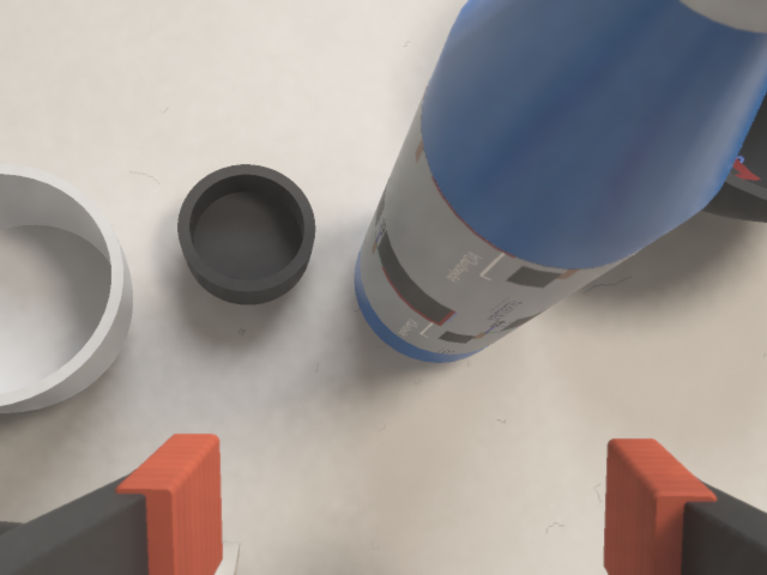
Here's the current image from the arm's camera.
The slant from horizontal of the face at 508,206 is 90 degrees.
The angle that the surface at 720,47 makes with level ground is 69 degrees.
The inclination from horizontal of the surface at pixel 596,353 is 0 degrees.
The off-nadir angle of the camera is 18 degrees.
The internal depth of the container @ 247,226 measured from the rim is 1.2cm.
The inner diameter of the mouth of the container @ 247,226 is 3.2cm.
